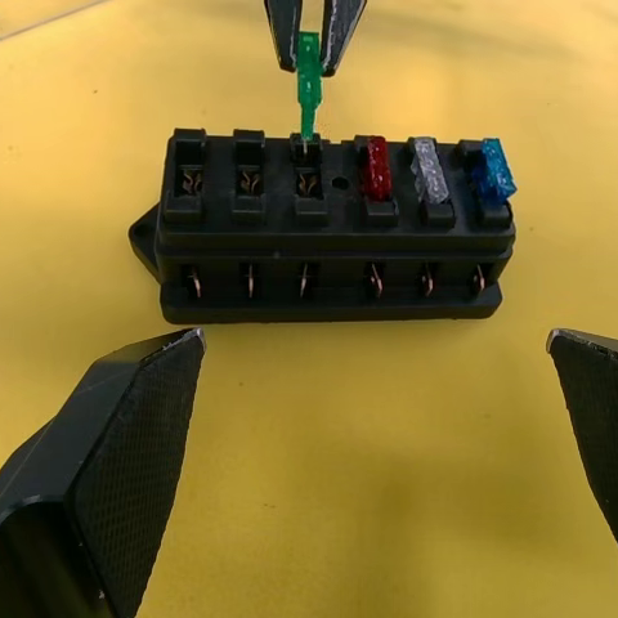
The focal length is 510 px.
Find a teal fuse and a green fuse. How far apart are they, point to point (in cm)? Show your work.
Teal fuse: at (493, 169), depth ≈ 13.4 cm
Green fuse: at (309, 92), depth ≈ 12.5 cm
Gap across the image ≈ 5.1 cm
Depth gap = 13.4 - 12.5 = 0.9 cm
Straight-line distance = √(gap across the image² + depth gap²) = √(5.1² + 0.9²) = 5.2 cm
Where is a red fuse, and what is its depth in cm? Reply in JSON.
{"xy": [376, 166], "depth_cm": 13.1}
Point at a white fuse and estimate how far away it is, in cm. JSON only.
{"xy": [429, 169], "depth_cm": 13.4}
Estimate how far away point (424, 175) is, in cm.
13.3
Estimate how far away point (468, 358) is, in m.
0.143
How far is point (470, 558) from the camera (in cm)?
11.0
